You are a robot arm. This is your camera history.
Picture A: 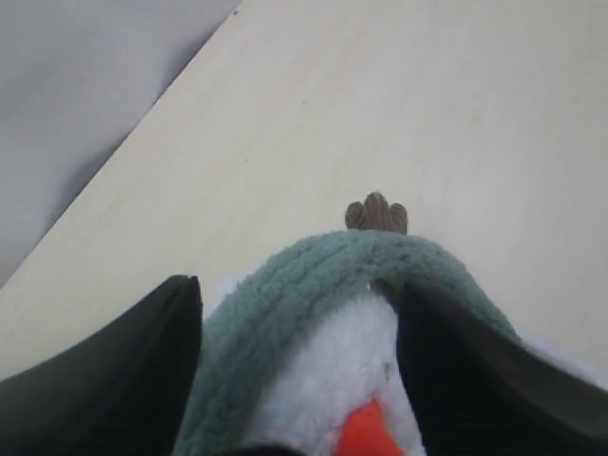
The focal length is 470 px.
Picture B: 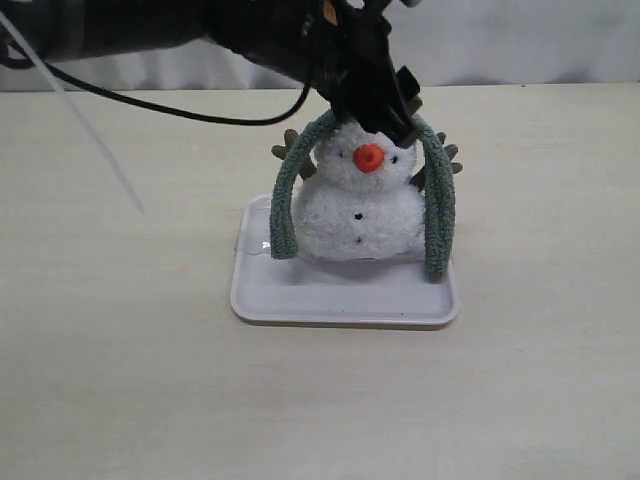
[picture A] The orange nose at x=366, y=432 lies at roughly 15.7 cm from the camera.
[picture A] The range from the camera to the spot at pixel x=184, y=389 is 11.1 cm.
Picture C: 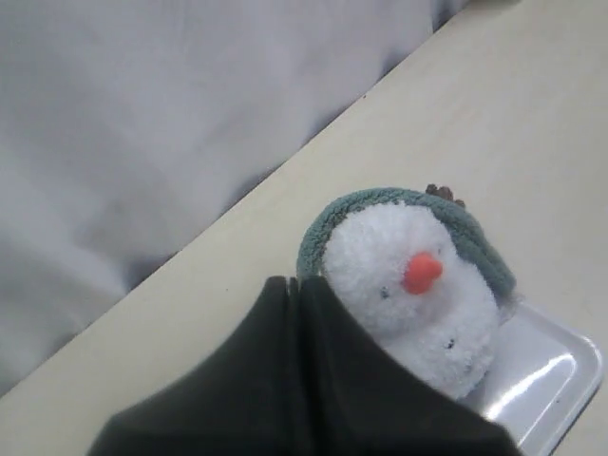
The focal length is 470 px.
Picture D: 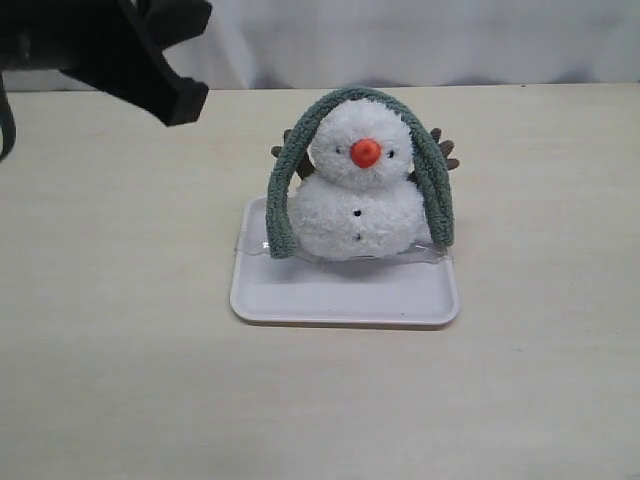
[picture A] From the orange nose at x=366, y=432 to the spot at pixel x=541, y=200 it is 27.2 cm.
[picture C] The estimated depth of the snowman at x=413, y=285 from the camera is 33.2 cm.
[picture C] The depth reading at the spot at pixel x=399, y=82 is 80.8 cm.
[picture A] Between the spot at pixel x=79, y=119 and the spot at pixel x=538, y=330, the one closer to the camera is the spot at pixel x=538, y=330.
